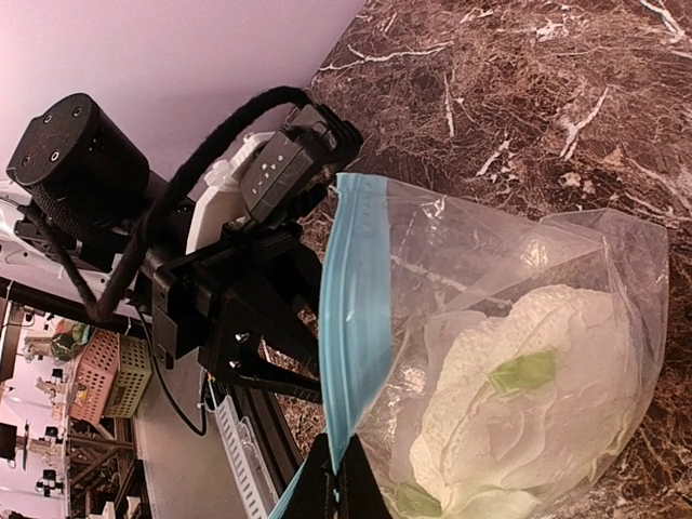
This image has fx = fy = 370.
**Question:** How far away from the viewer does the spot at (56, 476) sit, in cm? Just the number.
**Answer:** 221.1

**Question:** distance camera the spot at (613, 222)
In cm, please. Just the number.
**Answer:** 18.4

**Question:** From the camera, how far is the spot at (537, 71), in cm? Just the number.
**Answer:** 25.3

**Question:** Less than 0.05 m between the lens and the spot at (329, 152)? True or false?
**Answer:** false

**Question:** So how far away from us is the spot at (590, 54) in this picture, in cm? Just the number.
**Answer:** 21.6

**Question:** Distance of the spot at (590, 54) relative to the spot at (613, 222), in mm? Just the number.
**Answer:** 148

